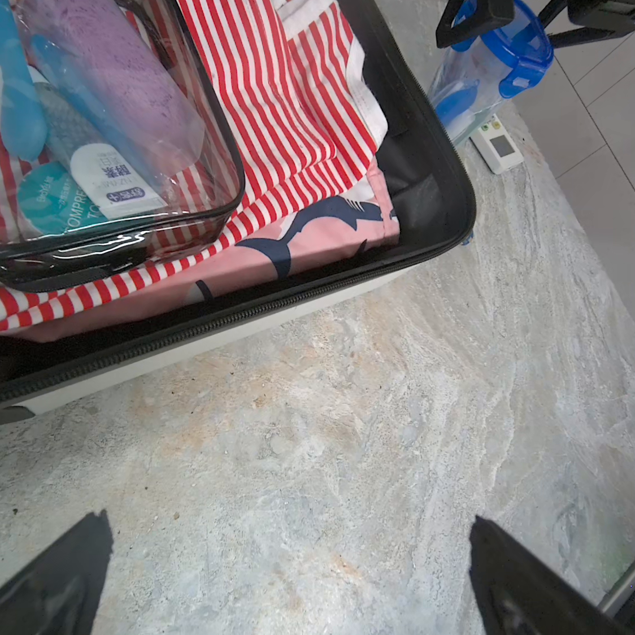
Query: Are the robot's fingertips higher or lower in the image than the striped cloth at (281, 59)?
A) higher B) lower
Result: B)
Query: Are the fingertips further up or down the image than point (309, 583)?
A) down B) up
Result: B)
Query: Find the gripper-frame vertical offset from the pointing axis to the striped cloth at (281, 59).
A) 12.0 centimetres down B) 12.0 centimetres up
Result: B)
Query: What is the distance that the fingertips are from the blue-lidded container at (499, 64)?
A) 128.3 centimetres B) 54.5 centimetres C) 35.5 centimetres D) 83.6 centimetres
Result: C)
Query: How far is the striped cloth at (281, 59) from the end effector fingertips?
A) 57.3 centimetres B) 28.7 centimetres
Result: B)
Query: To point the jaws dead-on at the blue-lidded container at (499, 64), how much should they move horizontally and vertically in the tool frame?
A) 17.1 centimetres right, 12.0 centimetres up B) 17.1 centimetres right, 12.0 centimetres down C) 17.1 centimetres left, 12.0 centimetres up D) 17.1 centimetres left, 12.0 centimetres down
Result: A)
